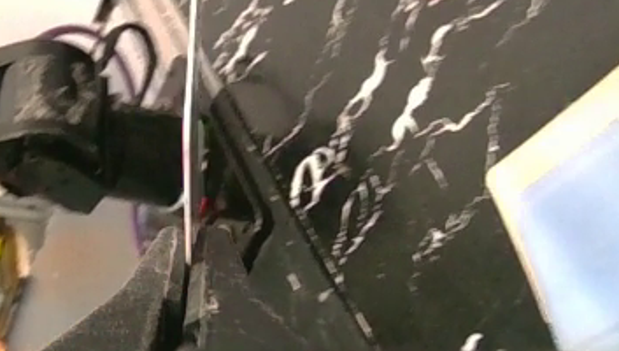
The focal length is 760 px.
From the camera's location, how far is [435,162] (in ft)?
1.029

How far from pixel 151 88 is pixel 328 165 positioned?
260mm

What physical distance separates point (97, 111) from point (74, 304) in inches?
12.24

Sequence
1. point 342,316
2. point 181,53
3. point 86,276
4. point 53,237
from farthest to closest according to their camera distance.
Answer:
point 53,237 → point 86,276 → point 181,53 → point 342,316

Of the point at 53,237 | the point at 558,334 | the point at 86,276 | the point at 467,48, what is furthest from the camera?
the point at 53,237

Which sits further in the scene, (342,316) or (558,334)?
(342,316)

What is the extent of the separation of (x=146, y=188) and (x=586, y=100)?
0.898 ft

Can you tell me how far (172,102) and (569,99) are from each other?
333 mm

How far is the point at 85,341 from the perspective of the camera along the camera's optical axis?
8.5 cm

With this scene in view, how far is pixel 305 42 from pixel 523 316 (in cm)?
20.6

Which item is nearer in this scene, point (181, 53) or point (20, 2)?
point (181, 53)

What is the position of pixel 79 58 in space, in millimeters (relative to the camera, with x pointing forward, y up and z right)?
(418, 66, -131)

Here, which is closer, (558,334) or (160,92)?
(558,334)

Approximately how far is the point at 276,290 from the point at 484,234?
14.5cm

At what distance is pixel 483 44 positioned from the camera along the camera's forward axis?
0.305 metres

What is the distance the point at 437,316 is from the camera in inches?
11.77

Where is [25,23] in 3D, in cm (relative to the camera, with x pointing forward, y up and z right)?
(70.8, 14.7, -27.6)

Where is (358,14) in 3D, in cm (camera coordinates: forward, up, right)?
(37.8, 7.9, 2.3)

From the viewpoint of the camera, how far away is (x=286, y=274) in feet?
1.291

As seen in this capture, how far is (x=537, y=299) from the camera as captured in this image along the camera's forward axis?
0.860ft

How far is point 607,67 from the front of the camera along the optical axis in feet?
0.841

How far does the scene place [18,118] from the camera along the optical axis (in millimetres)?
386

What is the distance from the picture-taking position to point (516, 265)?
272 millimetres
